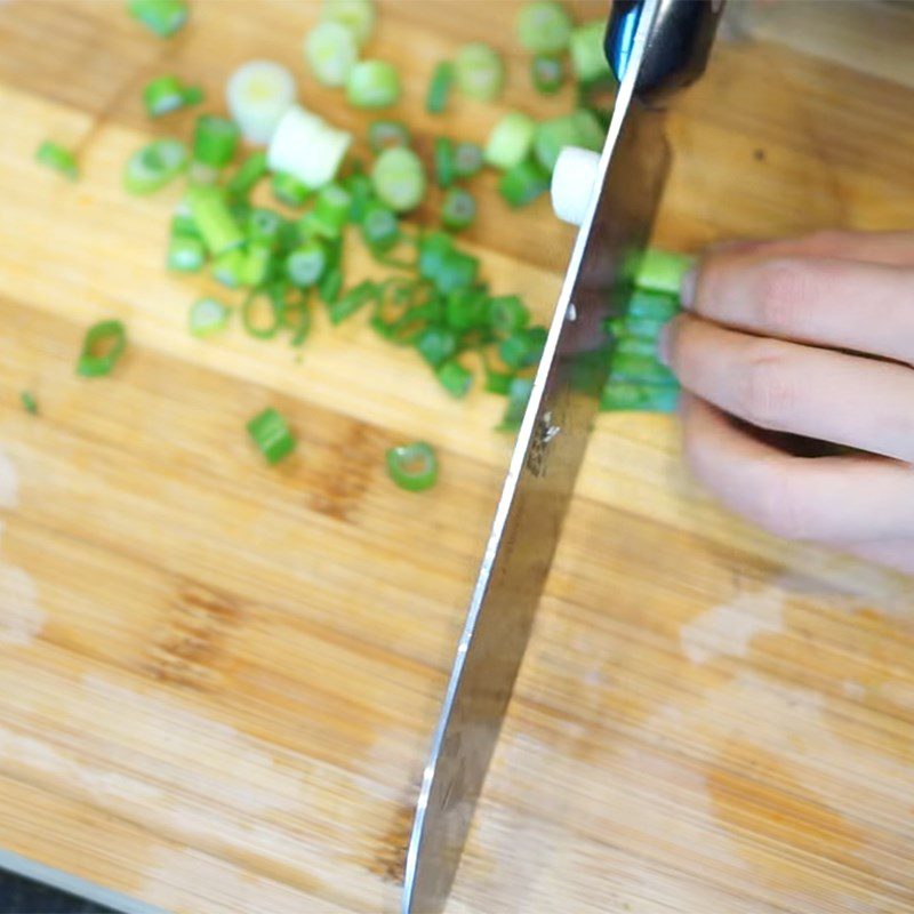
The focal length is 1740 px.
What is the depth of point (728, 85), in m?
0.335
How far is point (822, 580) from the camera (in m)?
0.314
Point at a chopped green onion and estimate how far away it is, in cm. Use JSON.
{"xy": [307, 147], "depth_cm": 33.4}
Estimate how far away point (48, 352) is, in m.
0.330
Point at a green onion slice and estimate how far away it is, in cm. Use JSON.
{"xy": [399, 178], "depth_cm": 33.2}
